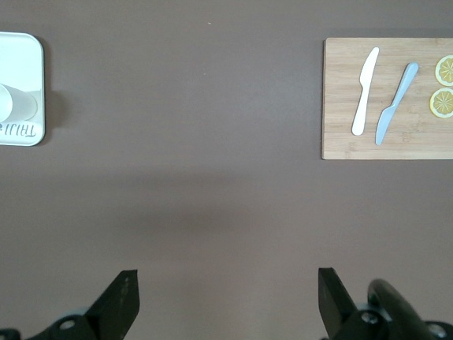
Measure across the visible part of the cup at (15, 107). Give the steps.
True size ≈ 5.9 cm
Edge pixels: (15, 88), (15, 121)
Apparent size = 121 − 88 = 33 px
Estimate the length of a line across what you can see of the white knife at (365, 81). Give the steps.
True size ≈ 16.7 cm
Edge pixels: (355, 135), (372, 50)
Apparent size = √((372 − 355)² + (135 − 50)²) = 87 px
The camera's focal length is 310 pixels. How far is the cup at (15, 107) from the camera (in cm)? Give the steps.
Distance from the camera = focal length × true size ÷ apparent size = 310 × 5.9 ÷ 33 = 55.4 cm
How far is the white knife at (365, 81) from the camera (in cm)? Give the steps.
Distance from the camera = focal length × true size ÷ apparent size = 310 × 16.7 ÷ 87 = 59.5 cm
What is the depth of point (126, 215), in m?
0.64
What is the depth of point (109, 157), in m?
0.63
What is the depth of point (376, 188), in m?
0.64
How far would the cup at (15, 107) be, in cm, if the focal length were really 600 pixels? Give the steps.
Distance from the camera = focal length × true size ÷ apparent size = 600 × 5.9 ÷ 33 = 107.3 cm
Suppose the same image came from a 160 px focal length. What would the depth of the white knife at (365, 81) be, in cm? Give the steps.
Distance from the camera = focal length × true size ÷ apparent size = 160 × 16.7 ÷ 87 = 30.7 cm
